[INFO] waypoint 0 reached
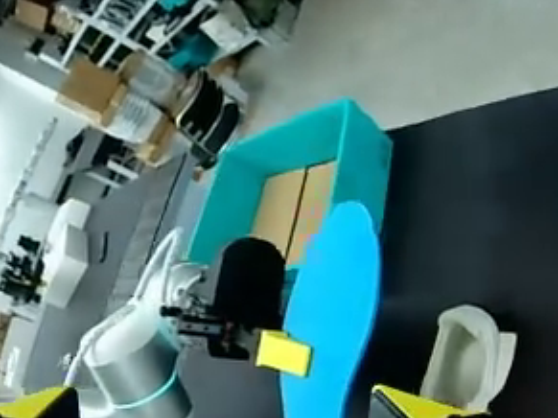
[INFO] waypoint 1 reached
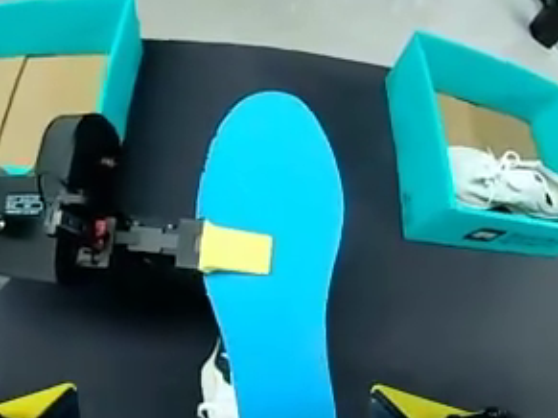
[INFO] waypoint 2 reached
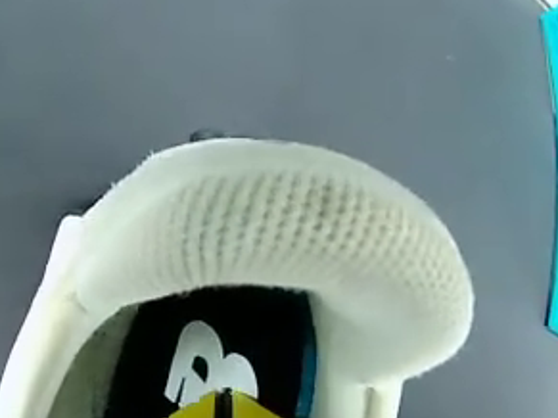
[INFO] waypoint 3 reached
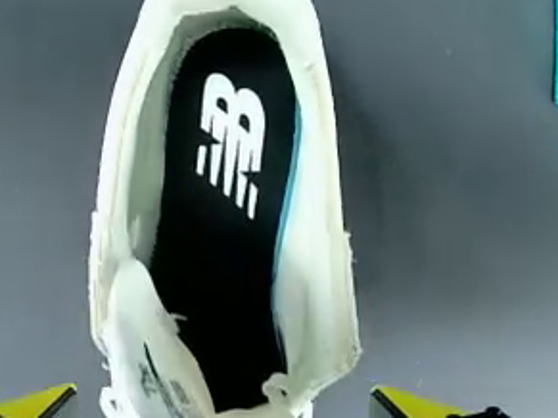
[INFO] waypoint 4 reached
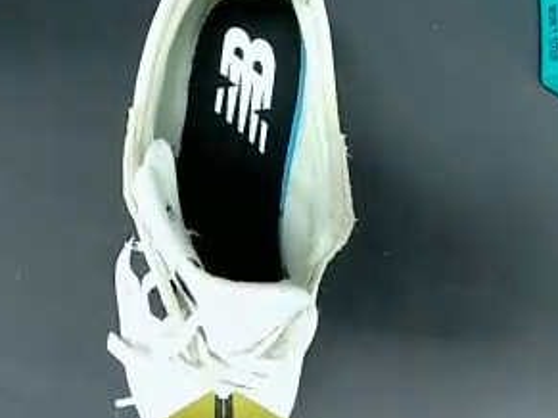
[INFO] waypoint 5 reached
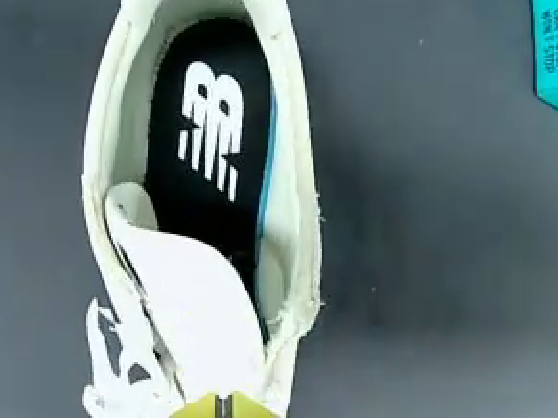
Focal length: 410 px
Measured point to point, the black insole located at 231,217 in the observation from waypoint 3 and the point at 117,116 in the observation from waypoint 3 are 0.07 m apart.
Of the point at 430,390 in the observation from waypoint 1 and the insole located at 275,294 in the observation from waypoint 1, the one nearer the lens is the insole located at 275,294 in the observation from waypoint 1.
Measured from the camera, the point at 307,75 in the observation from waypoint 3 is 0.11 m away.
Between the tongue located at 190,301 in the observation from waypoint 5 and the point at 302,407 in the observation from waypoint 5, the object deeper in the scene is the point at 302,407 in the observation from waypoint 5.
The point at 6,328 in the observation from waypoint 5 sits 0.20 m from the camera.
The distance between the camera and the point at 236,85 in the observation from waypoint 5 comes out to 0.16 m.
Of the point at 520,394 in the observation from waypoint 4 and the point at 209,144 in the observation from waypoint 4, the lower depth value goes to the point at 209,144 in the observation from waypoint 4.
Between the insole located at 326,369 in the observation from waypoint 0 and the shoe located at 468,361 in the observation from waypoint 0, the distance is 0.29 m.
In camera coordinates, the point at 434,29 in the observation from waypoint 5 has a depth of 0.23 m.
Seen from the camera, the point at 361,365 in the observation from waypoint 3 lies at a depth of 0.25 m.
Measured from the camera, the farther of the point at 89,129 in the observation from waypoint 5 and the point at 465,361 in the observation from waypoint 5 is the point at 465,361 in the observation from waypoint 5.
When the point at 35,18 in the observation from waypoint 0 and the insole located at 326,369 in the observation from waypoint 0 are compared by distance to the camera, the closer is the insole located at 326,369 in the observation from waypoint 0.
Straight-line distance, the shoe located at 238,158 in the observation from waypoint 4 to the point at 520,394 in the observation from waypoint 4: 0.32 m.
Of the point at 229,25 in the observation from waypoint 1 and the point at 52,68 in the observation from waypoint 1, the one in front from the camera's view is the point at 52,68 in the observation from waypoint 1.
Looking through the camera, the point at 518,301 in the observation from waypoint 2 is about 0.21 m away.
